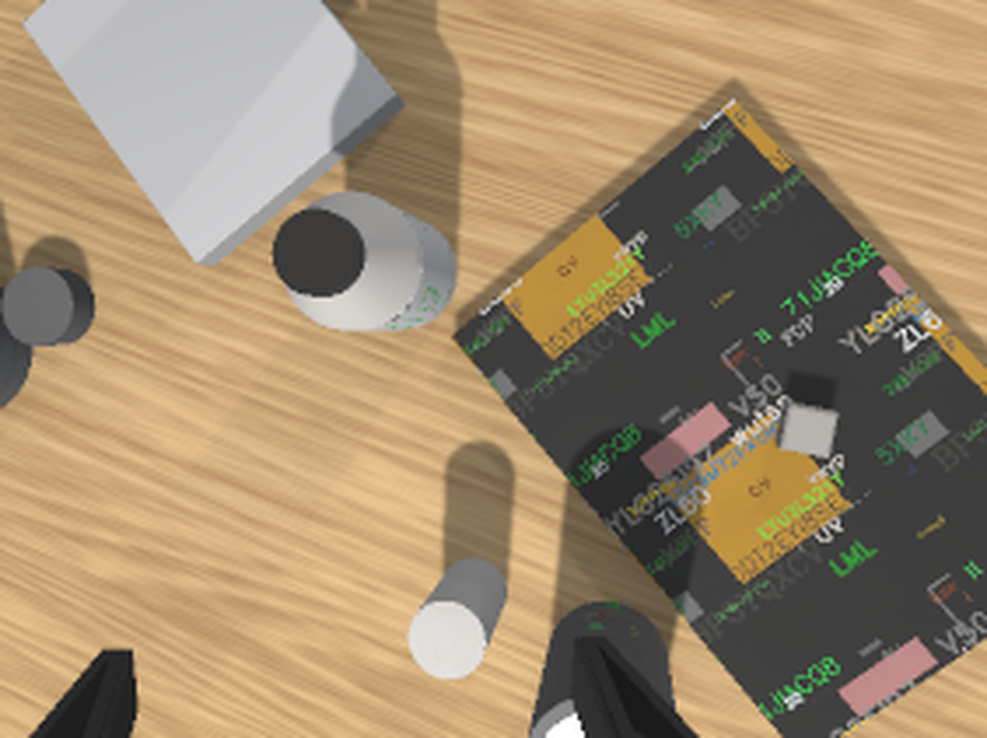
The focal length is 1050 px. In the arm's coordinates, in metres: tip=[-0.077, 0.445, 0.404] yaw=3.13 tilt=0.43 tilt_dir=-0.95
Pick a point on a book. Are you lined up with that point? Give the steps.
Book: at (694, 463)
Spot straight below the gripper: (532, 442)
Offset right in the image ≈ 0.070 m
Offset up in the image ≈ -0.007 m
Image right, in the arm's axes = (cos(yaw), sin(yaw)) = (cos(3.13), sin(3.13)) = (-1.000, 0.012)
Image up, in the arm's axes = (-sin(yaw), cos(yaw)) = (-0.012, -1.000)
Move = offset right × image right + offset up × image up = 0.070 × (-1.000, 0.012) + (-0.007) × (-0.012, -1.000) = (-0.070, 0.008) m
New position = tip + move = (-0.077, 0.445) + (-0.070, 0.008) = (-0.147, 0.453) m
Length of the move = √((-0.070)² + 0.008²) = 0.070 m
Lined up (within 0.02 m)? 0.070 ≥ 0.02, so no
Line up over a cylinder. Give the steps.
Cylinder: at (460, 620)
Spot straight below the gripper: (532, 442)
Offset right in the image ≈ -0.023 m
Offset up in the image ≈ -0.061 m
Image right, in the arm's axes = (cos(yaw), sin(yaw)) = (cos(3.13), sin(3.13)) = (-1.000, 0.012)
Image up, in the arm's axes = (-sin(yaw), cos(yaw)) = (-0.012, -1.000)
Move = offset right × image right + offset up × image up = -0.023 × (-1.000, 0.012) + (-0.061) × (-0.012, -1.000) = (0.024, 0.061) m
New position = tip + move = (-0.077, 0.445) + (0.024, 0.061) = (-0.053, 0.506) m
Length of the move = √(0.024² + 0.061²) = 0.066 m
Lined up to begin with (within 0.02 m)? 0.066 ≥ 0.02, so no
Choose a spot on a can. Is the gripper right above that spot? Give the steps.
Can: at (558, 732)
Spot straight below the gripper: (532, 442)
Offset right in the image ≈ 0.017 m
Offset up in the image ≈ -0.083 m
Image right, in the arm's axes = (cos(yaw), sin(yaw)) = (cos(3.13), sin(3.13)) = (-1.000, 0.012)
Image up, in the arm's axes = (-sin(yaw), cos(yaw)) = (-0.012, -1.000)
Move = offset right × image right + offset up × image up = 0.017 × (-1.000, 0.012) + (-0.083) × (-0.012, -1.000) = (-0.016, 0.083) m
New position = tip + move = (-0.077, 0.445) + (-0.016, 0.083) = (-0.093, 0.528) m
Length of the move = √((-0.016)² + 0.083²) = 0.085 m
Lined up (within 0.02 m)? 0.085 ≥ 0.02, so no
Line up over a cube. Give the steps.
Cube: at (806, 428)
Spot straight below the gripper: (532, 442)
Offset right in the image ≈ 0.113 m
Offset up in the image ≈ 0.009 m
Image right, in the arm's axes = (cos(yaw), sin(yaw)) = (cos(3.13), sin(3.13)) = (-1.000, 0.012)
Image up, in the arm's axes = (-sin(yaw), cos(yaw)) = (-0.012, -1.000)
Move = offset right × image right + offset up × image up = 0.113 × (-1.000, 0.012) + 0.009 × (-0.012, -1.000) = (-0.113, -0.008) m
New position = tip + move = (-0.077, 0.445) + (-0.113, -0.008) = (-0.190, 0.437) m
Length of the move = √((-0.113)² + (-0.008)²) = 0.113 m
Lined up to begin with (within 0.02 m)? 0.113 ≥ 0.02, so no
